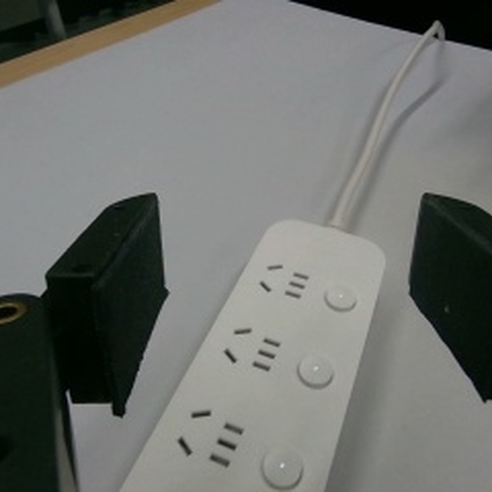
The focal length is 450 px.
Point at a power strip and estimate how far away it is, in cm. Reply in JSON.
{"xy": [244, 435], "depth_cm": 17.3}
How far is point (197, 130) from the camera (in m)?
0.385
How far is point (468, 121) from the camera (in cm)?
39.7
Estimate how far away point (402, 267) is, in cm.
27.4
